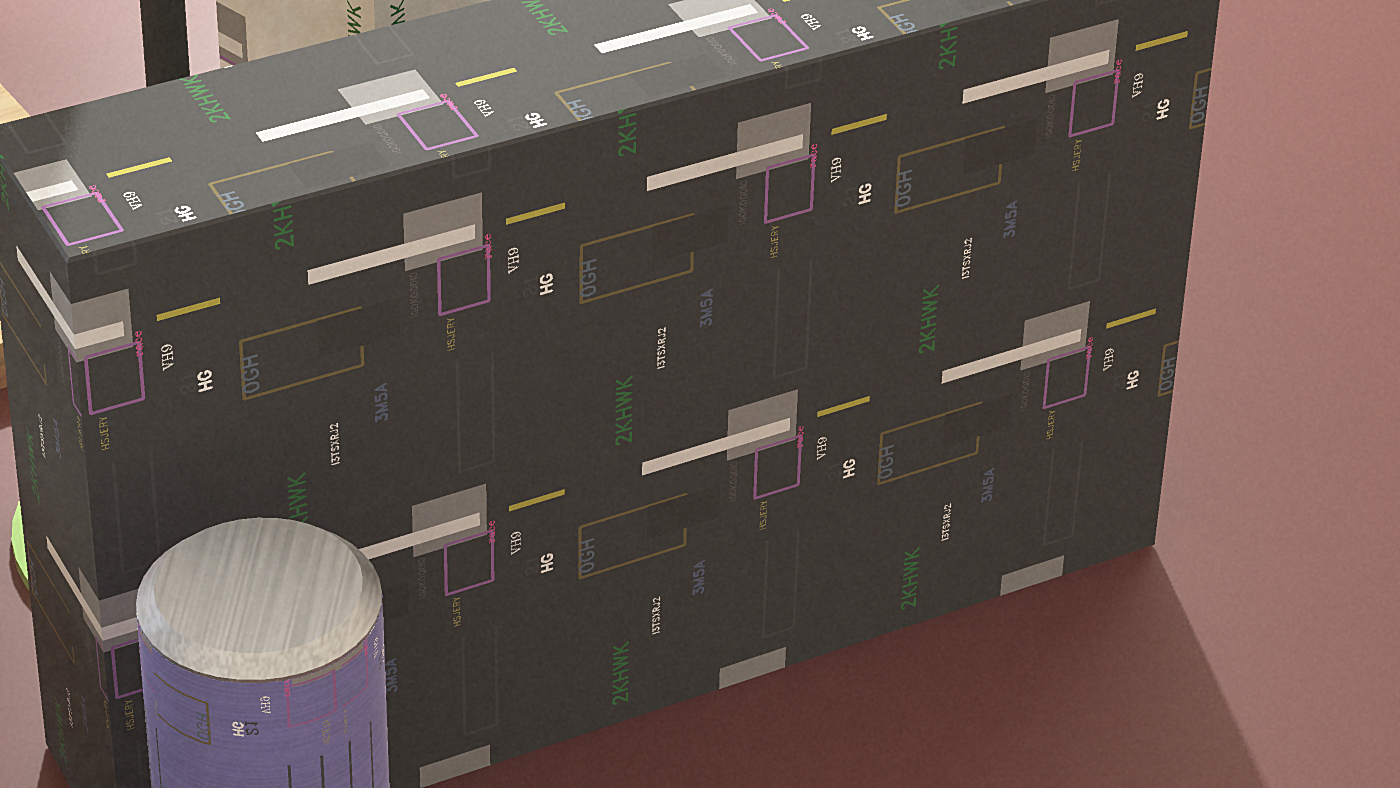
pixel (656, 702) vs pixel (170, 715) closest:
Pixel (170, 715).
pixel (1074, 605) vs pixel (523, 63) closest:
Pixel (523, 63).
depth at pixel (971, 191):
97.2 cm.
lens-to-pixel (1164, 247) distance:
101.6 cm.
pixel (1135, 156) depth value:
99.2 cm.
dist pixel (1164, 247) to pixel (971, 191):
7.0 cm.
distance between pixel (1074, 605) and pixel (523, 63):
24.1 cm.
